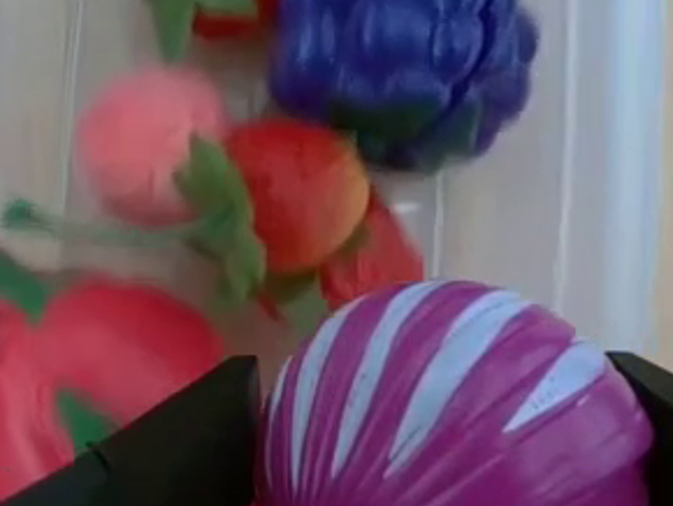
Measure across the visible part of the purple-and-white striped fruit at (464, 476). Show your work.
Actual span ≈ 4.3 cm
Endpoints: (258, 473), (641, 479)
Apparent span = sqrt((641 - 258)^2 + (479 - 473)^2) = 383 px
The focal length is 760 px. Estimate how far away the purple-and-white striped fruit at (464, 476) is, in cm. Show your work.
Distance from the camera = focal length * actual span / apparent span = 760 * 4.3 / 383 = 8.5 cm
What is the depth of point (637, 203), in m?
0.179
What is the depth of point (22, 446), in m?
0.109
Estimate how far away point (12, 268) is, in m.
0.119
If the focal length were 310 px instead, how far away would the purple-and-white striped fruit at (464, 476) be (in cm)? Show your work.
Distance from the camera = focal length * actual span / apparent span = 310 * 4.3 / 383 = 3.5 cm
